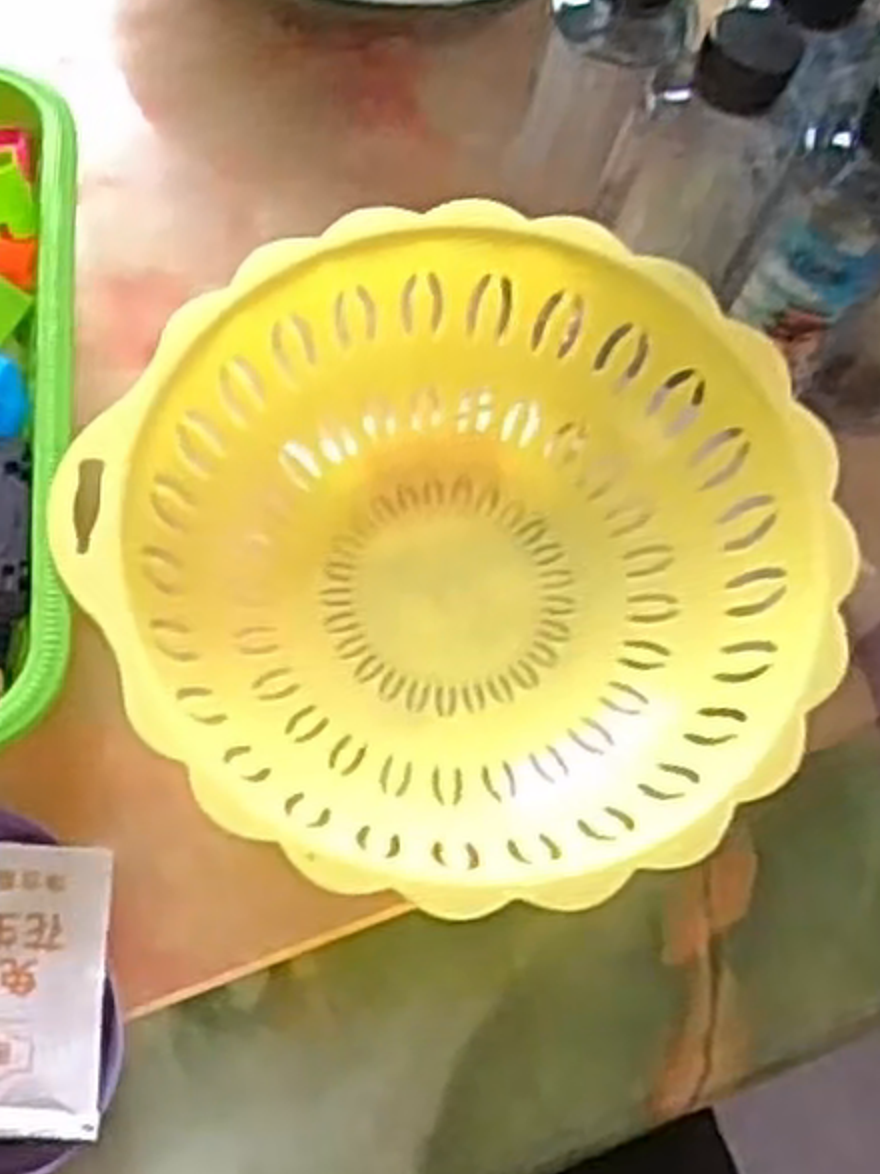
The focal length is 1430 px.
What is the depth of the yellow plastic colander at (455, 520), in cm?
51.3
